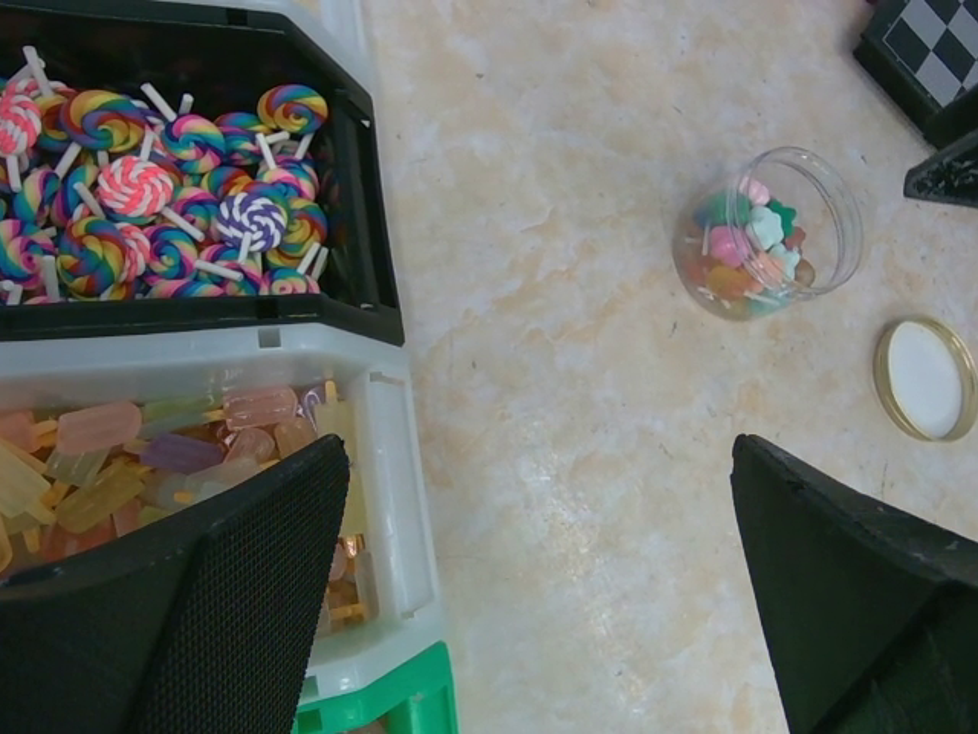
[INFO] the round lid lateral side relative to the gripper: right
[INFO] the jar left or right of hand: right
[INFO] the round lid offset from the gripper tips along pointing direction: 7.9 inches
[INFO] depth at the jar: 14.2 inches
